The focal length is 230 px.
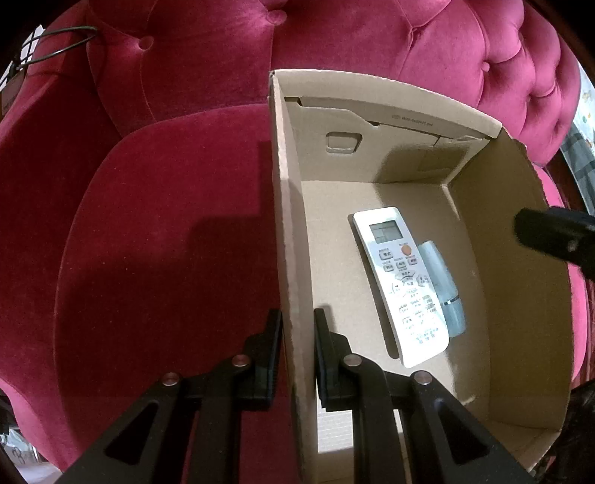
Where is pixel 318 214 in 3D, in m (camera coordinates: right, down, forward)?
(0.019, -0.025, 0.205)

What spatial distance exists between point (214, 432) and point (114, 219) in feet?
0.825

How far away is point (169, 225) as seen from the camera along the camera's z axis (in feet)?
0.644

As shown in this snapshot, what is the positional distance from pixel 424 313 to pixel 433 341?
0.078 feet

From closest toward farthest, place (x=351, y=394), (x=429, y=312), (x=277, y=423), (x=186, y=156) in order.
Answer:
(x=351, y=394)
(x=277, y=423)
(x=429, y=312)
(x=186, y=156)

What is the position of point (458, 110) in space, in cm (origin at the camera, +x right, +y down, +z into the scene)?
(13.2, -11.0, 13.1)

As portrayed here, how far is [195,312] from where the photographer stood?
16.4cm

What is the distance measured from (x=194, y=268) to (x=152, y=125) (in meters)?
0.273

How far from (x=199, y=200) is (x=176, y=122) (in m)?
0.171

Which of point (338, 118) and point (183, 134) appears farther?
point (183, 134)

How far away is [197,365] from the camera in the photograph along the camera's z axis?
0.146m

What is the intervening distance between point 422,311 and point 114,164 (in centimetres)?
39.8

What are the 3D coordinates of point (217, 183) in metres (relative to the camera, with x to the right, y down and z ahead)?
(-0.081, -0.060, 0.219)

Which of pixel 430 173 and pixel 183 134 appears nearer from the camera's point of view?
pixel 430 173

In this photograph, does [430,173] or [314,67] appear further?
[314,67]

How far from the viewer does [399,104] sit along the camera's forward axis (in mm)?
135

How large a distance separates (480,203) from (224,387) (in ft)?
0.882

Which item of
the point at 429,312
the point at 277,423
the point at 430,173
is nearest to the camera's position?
the point at 277,423

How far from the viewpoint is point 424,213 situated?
216mm

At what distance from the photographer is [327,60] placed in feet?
0.787

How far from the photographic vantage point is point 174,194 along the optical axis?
0.212 meters

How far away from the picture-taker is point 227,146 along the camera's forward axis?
0.805ft

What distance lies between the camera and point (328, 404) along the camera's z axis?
0.205ft
